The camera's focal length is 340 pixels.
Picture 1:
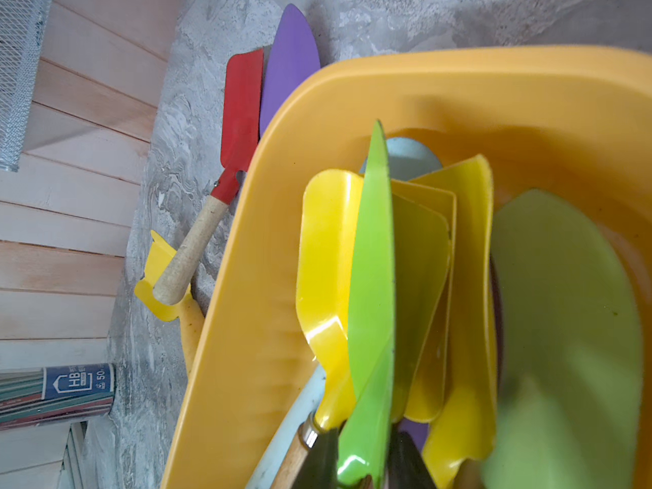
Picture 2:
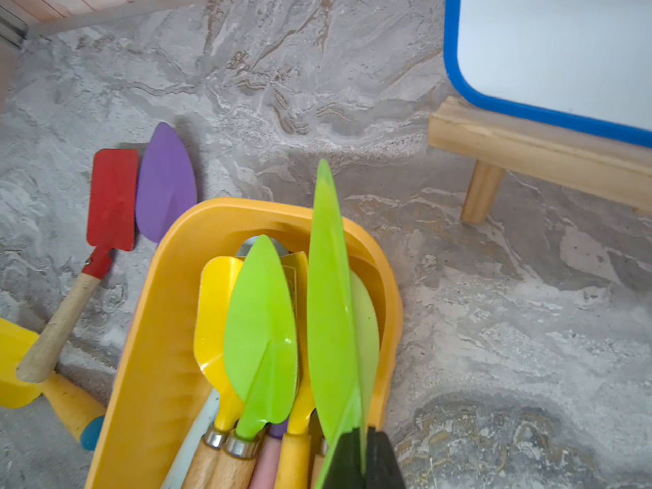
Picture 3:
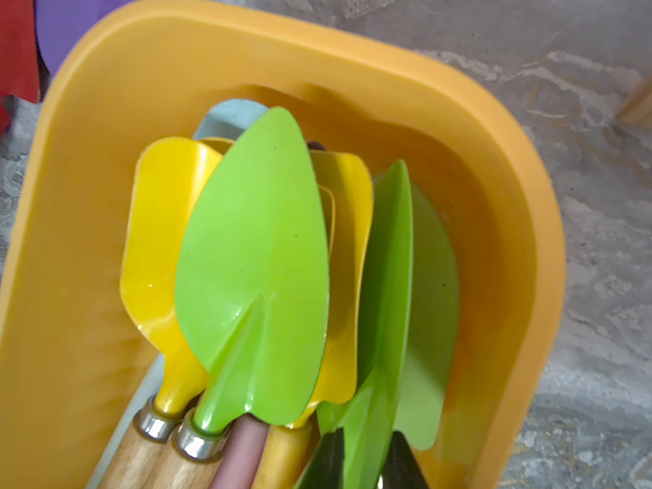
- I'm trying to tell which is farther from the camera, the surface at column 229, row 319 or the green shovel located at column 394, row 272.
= surface at column 229, row 319
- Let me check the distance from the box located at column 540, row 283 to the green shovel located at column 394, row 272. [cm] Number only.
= 3.6
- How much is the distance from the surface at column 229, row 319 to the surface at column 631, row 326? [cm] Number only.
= 14.6
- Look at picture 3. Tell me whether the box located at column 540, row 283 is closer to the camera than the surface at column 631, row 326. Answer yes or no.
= Yes.
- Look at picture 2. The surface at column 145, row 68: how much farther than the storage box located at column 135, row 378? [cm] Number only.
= 17.3
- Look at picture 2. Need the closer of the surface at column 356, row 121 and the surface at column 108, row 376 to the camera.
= surface at column 356, row 121
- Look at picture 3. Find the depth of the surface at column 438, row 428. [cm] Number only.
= 11.5
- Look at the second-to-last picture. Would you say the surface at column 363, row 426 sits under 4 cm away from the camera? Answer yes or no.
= No.
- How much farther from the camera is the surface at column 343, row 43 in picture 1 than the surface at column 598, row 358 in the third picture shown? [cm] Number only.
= 11.3
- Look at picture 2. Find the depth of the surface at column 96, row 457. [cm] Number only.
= 21.7
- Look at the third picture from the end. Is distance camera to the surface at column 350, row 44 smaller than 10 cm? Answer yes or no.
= No.
